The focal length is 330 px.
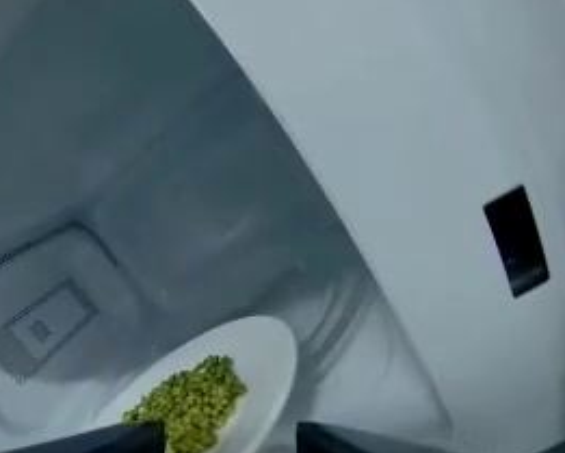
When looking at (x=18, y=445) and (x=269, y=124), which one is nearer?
(x=18, y=445)

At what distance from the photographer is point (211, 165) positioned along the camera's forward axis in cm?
34.2

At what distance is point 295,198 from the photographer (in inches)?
13.62

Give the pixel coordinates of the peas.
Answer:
(185, 406)

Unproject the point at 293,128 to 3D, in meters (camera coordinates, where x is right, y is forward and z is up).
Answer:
(0.002, 0.064, 0.019)

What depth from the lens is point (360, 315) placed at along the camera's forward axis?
157 mm

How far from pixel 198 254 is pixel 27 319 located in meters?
0.20

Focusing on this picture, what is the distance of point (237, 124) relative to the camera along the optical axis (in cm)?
32.5

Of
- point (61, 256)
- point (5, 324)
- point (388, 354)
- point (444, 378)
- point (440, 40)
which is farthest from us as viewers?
point (61, 256)

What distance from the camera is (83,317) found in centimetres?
31.8

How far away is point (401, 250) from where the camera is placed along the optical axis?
0.226 feet

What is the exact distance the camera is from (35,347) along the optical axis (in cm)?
24.7

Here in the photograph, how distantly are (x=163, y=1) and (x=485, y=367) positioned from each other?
0.18 m

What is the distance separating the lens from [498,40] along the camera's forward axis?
0.05 meters

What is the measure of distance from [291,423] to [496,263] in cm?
10.3

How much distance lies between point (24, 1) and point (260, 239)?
1.020ft

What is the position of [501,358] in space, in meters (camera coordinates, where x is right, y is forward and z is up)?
(0.057, 0.074, -0.032)

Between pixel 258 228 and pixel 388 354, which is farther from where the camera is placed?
pixel 258 228
